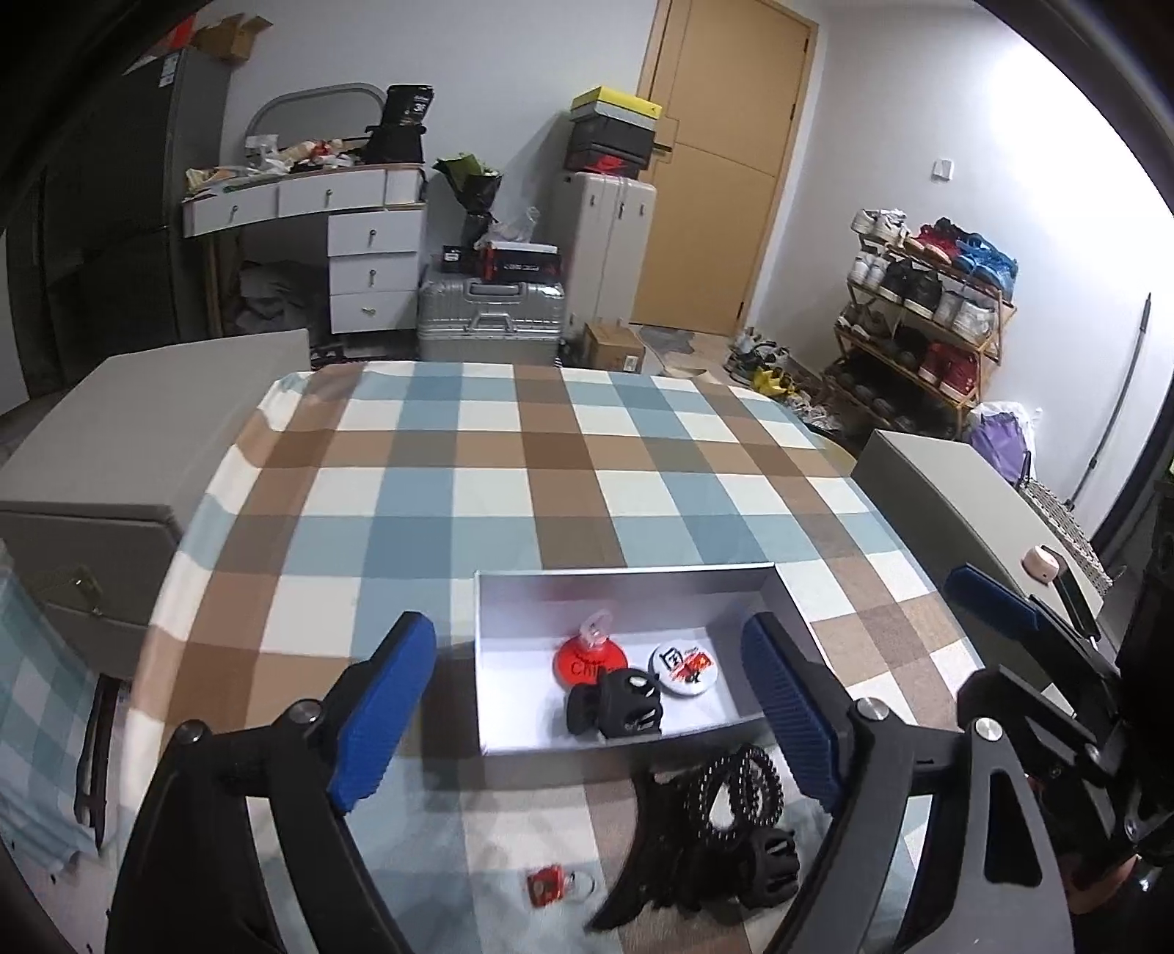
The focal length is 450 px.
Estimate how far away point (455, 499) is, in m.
0.356
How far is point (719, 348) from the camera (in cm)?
221.1
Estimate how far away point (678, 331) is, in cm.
230.7
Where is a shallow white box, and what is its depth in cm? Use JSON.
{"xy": [514, 661], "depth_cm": 25.3}
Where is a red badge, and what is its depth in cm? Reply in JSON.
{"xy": [580, 657], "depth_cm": 25.4}
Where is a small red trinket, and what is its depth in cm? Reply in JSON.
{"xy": [547, 886], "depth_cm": 14.5}
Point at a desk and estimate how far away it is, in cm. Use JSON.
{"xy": [441, 470], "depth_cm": 37.9}
